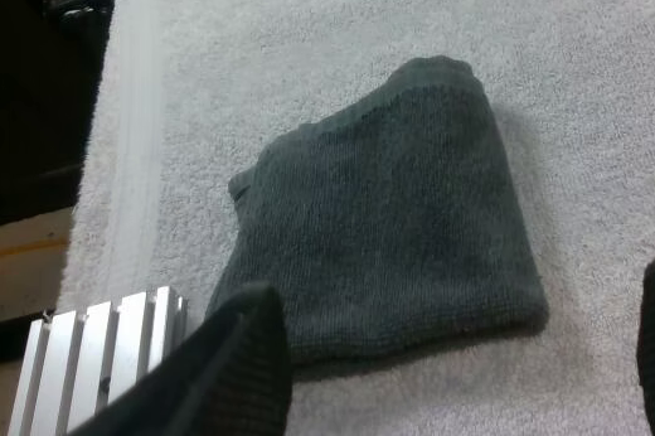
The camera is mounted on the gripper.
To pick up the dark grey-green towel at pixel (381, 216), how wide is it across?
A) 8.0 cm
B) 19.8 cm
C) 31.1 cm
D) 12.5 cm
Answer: D
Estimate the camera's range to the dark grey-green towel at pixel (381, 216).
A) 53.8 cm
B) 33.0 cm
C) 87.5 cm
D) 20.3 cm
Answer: B
